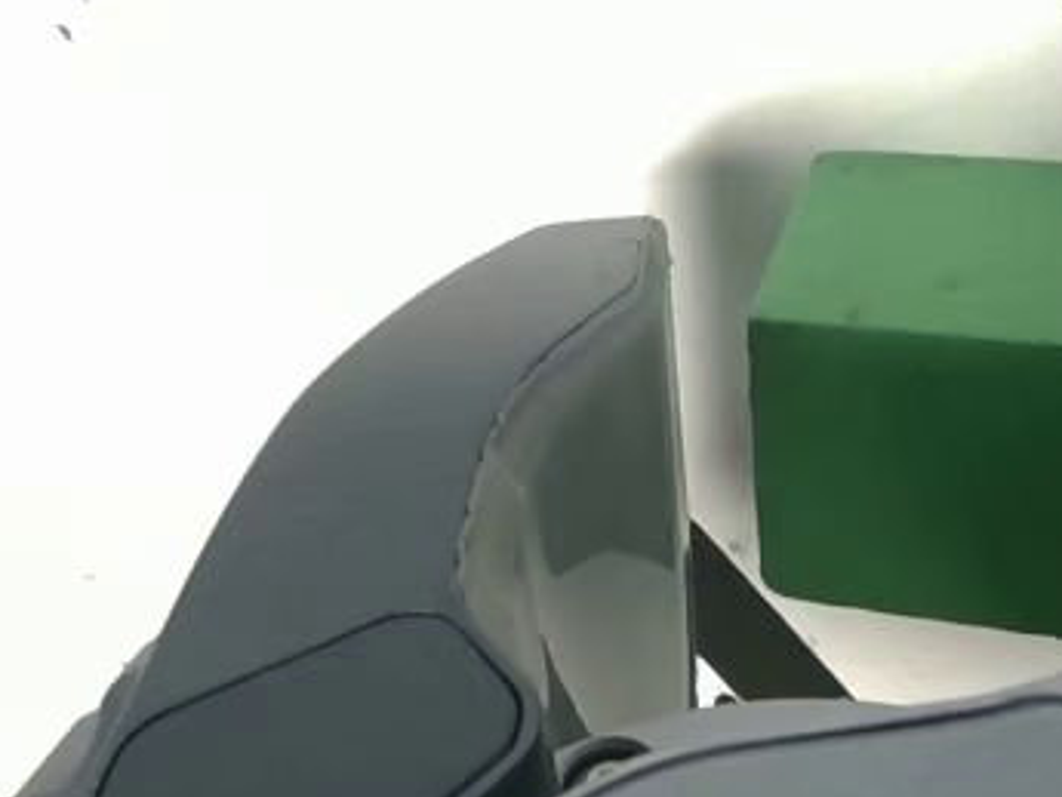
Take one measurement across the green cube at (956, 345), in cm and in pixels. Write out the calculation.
Physical size ≈ 5.5 cm
Opposite edges: (936, 621), (971, 158)
Apparent size = √((971 - 936)² + (621 - 158)²) = 464 px
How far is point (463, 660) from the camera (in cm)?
7.2
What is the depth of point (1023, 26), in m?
0.14
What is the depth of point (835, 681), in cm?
20.8
